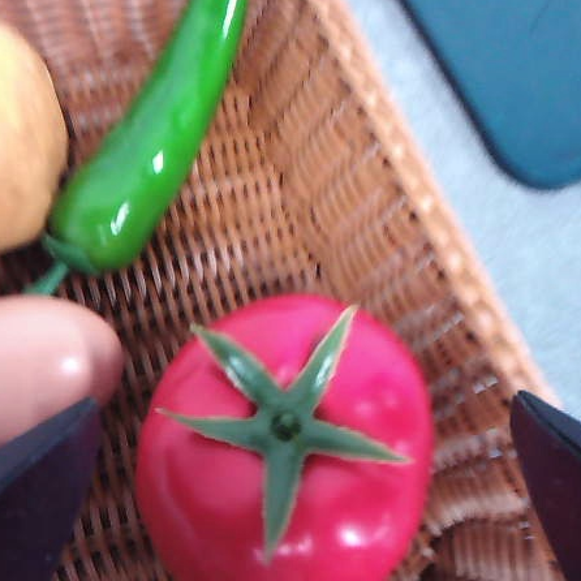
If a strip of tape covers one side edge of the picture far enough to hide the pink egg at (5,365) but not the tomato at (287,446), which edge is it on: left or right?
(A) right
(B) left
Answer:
(B)
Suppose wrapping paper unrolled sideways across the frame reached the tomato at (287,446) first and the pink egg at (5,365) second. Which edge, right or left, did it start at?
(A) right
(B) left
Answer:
(A)
